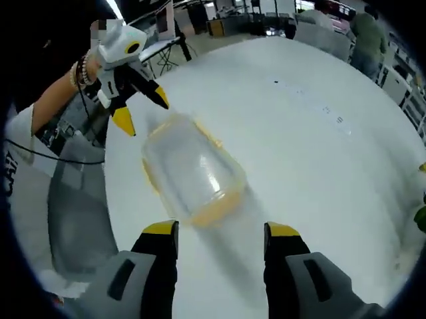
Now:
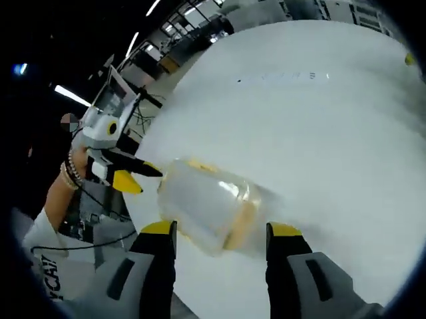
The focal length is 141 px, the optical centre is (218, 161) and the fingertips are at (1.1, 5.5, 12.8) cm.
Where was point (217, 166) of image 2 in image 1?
[221, 142]
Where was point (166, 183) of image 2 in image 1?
[160, 133]
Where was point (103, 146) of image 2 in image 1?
[117, 64]
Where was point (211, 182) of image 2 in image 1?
[206, 154]
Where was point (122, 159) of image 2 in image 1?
[136, 77]
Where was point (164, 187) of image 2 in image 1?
[156, 136]
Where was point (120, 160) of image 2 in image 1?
[133, 78]
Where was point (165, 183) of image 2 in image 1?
[159, 132]
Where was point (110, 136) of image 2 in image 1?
[126, 55]
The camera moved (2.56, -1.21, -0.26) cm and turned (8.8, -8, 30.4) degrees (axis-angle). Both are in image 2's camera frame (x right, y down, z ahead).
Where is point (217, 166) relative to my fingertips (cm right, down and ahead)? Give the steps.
In image 1: (221, 142)
Lens distortion: too large to triangulate
Estimated depth ~ 29.2 cm
Right of the camera = (x - centre x) * depth / focal length = (217 - 218) * 29.2 / 141 = -0.2 cm
Down from the camera = (y - centre y) * depth / focal length = (166 - 161) * 29.2 / 141 = 1.0 cm
From the fingertips = (right, down, depth) - fingertips = (-0.2, 1.0, 29.2) - (1.1, 5.5, 12.8) = (-1.3, -4.5, 16.4) cm
Between the fingers? no
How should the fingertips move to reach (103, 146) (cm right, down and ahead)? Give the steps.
In image 1: (117, 64)
Lens distortion: too large to triangulate
Estimated depth ~ 20.7 cm
Right of the camera ~ -22.6 cm
Down from the camera ~ -3.0 cm
From the fingertips = (right, down, depth) - fingertips = (-22.6, -3.0, 20.7) - (1.1, 5.5, 12.8) = (-23.7, -8.5, 7.9) cm
Between the fingers? no
